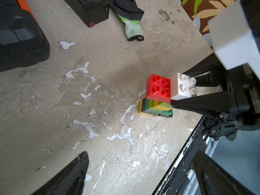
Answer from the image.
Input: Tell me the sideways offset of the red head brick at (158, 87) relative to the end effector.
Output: Roughly 0.8 inches to the right.
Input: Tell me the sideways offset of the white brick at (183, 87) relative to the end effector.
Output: Roughly 2.1 inches to the right.
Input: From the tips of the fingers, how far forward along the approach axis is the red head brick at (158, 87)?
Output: The red head brick at (158, 87) is 3.3 inches ahead.
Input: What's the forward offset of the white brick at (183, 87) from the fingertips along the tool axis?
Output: Approximately 2.9 inches.
